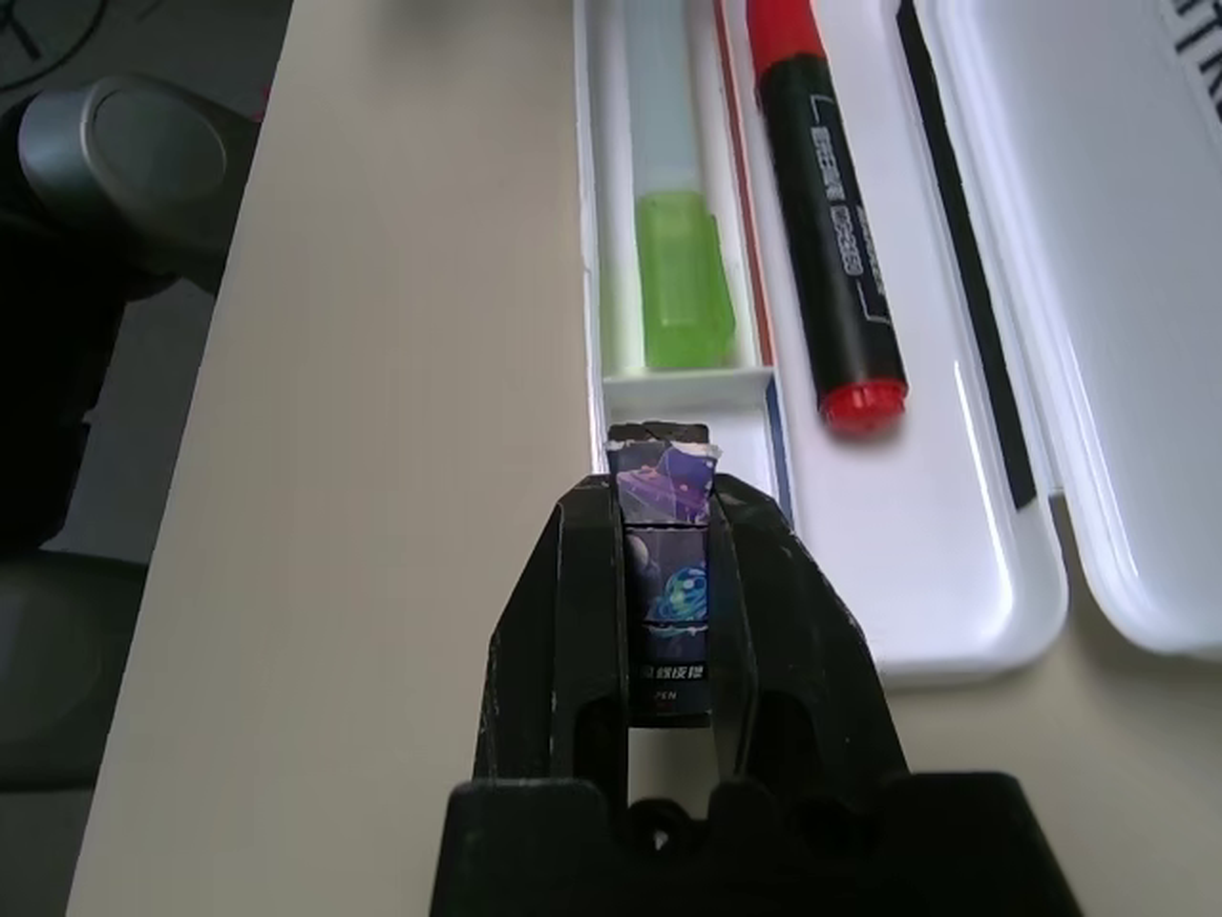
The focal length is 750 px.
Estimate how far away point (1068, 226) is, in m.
0.15
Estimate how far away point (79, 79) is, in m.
1.22
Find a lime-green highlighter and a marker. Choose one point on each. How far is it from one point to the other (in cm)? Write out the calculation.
Lime-green highlighter: at (684, 295), depth: about 15.5 cm
Marker: at (842, 297), depth: about 15.8 cm
Difference across the image: about 3.4 cm
Depth difference = 15.8 - 15.5 = 0.3 cm
Total distance = sqrt(difference across the image^2 + depth difference^2) = sqrt(3.4^2 + 0.3^2) = 3.4 cm
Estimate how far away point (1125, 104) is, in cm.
13.8
